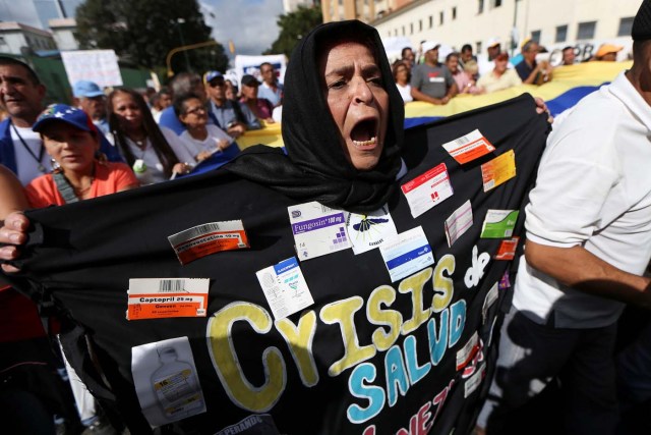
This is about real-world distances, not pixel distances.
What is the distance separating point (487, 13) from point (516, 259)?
35.1 m

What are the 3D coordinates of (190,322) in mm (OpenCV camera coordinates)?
(-457, 355, 1167)

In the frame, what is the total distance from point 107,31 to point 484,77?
158ft

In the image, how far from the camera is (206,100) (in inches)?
176

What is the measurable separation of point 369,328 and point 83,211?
3.59 ft

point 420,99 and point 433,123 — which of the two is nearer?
point 433,123

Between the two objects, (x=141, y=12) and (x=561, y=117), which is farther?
(x=141, y=12)

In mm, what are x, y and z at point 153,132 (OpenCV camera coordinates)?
(-1538, -753, 3070)

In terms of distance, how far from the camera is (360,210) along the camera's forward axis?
1377 mm

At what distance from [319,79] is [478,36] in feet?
119

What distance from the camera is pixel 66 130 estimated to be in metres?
1.86

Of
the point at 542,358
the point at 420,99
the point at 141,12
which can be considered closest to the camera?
the point at 542,358

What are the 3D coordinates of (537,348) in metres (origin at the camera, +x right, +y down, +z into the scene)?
(1.07, 0.66, 1.74)

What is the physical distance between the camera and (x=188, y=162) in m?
3.18

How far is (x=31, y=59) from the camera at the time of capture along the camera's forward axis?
1350 centimetres

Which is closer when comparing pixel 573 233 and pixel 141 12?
pixel 573 233

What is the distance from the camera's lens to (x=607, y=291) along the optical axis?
1.39 metres

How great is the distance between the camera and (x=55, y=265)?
1022mm

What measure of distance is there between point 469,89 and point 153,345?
7.15 metres

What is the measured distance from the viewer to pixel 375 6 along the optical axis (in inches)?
2197

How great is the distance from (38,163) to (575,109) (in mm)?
3235

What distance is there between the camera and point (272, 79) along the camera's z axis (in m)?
6.66

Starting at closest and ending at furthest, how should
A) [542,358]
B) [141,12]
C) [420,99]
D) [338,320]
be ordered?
[338,320], [542,358], [420,99], [141,12]
